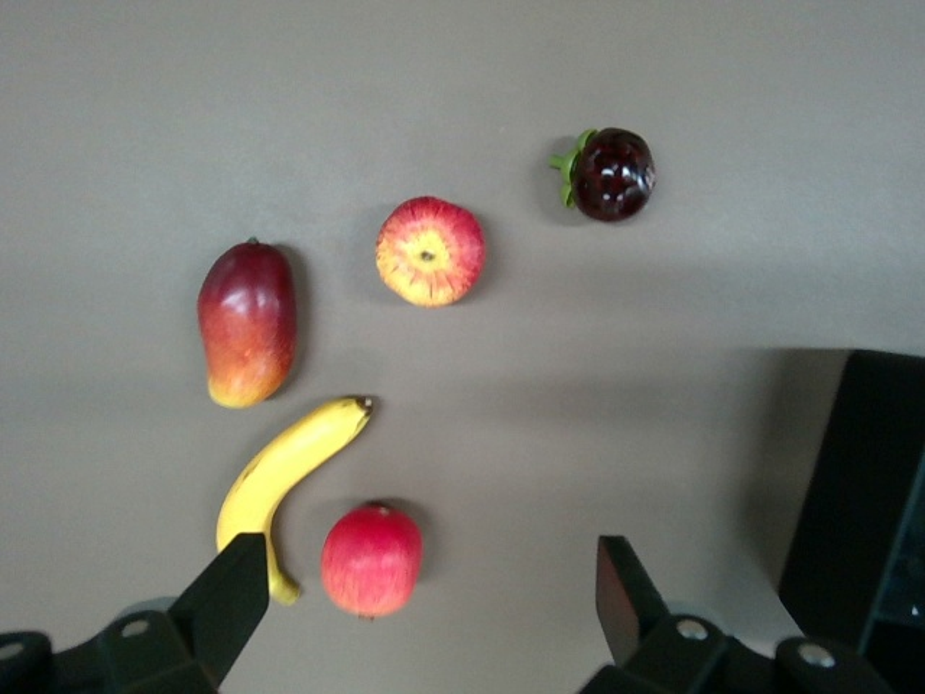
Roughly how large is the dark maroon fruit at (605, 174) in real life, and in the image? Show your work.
Physical size ≈ 6.1 cm
Edges: (563, 189), (652, 159)
Apparent size = √((652 − 563)² + (189 − 159)²) = 94 px
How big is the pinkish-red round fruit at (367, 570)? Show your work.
Physical size ≈ 7.9 cm
Edges: (353, 613), (389, 506)
Apparent size = √((389 − 353)² + (613 − 506)²) = 113 px
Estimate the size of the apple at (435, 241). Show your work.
Physical size ≈ 7.0 cm
Edges: (406, 300), (454, 204)
Apparent size = √((454 − 406)² + (300 − 204)²) = 107 px
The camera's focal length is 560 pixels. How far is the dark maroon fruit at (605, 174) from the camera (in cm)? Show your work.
Depth = focal length × physical size ÷ apparent size = 560 × 6.1 ÷ 94 = 36.3 cm
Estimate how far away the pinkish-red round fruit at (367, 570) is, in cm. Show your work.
Depth = focal length × physical size ÷ apparent size = 560 × 7.9 ÷ 113 = 39.2 cm
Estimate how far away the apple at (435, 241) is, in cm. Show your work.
Depth = focal length × physical size ÷ apparent size = 560 × 7.0 ÷ 107 = 36.6 cm
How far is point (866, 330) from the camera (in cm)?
43.0
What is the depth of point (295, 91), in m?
0.405
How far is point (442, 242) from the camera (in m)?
0.362
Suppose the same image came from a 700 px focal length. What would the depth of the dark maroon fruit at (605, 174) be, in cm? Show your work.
Depth = focal length × physical size ÷ apparent size = 700 × 6.1 ÷ 94 = 45.4 cm
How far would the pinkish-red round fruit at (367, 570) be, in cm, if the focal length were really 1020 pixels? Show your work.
Depth = focal length × physical size ÷ apparent size = 1020 × 7.9 ÷ 113 = 71.3 cm
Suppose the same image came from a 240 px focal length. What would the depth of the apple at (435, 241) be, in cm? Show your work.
Depth = focal length × physical size ÷ apparent size = 240 × 7.0 ÷ 107 = 15.7 cm
